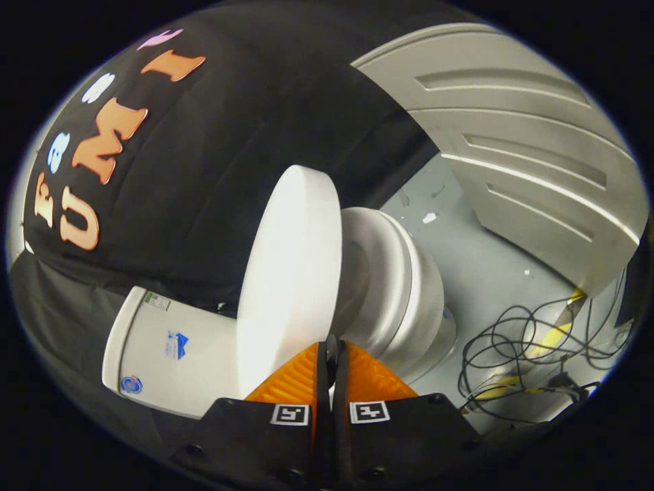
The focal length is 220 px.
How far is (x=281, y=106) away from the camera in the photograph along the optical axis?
2.243 ft

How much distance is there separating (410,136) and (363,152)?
0.26 meters

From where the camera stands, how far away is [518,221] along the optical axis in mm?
278

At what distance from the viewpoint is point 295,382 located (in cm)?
8.5

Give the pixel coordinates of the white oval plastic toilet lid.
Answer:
(289, 273)

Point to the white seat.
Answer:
[395, 286]

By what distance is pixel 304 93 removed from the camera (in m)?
0.67

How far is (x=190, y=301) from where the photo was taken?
41.37 inches

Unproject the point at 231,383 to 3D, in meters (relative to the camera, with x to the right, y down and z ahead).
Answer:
(-0.216, 0.352, 0.375)

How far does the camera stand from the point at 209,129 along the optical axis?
64.9 centimetres

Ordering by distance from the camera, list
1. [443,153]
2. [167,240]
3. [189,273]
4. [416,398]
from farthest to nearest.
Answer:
[189,273] > [167,240] > [443,153] > [416,398]

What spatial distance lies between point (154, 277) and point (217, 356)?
31.52 inches

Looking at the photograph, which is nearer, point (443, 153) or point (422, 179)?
point (443, 153)

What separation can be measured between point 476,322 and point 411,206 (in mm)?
507

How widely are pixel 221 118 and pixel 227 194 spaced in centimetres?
36.3

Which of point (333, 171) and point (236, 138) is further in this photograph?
point (333, 171)

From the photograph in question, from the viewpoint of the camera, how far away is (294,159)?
2.689ft

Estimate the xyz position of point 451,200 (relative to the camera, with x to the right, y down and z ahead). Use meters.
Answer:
(0.389, -0.165, 0.611)

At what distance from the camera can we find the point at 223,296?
3.704 ft
